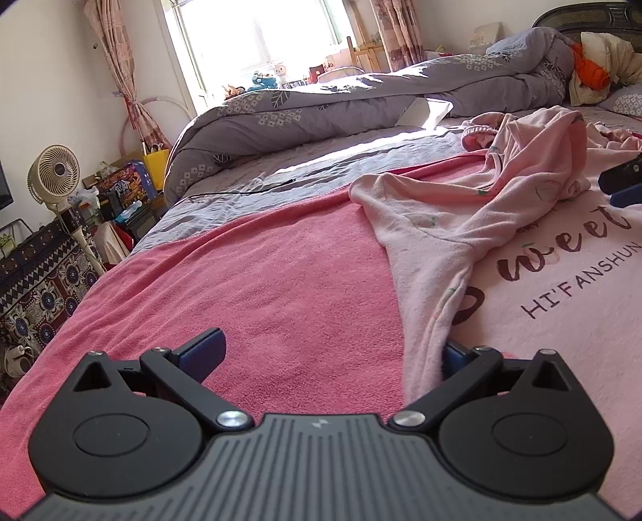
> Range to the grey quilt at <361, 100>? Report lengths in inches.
Close to 33.6 in.
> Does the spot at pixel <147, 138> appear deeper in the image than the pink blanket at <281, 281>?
yes
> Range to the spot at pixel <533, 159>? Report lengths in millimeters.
Depth: 220 mm.
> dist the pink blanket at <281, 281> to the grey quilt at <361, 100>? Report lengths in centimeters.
Straight line: 82.0 cm.
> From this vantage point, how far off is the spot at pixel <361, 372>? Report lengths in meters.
It's 0.140 m away.
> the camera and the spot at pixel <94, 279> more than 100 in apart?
no
